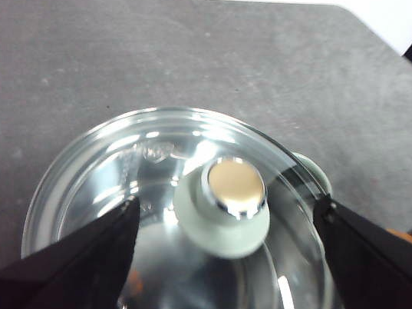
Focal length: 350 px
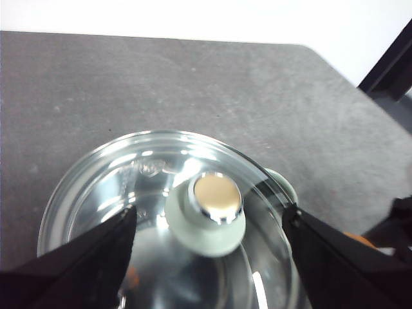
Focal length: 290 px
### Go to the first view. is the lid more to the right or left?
left

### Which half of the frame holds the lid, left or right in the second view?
left

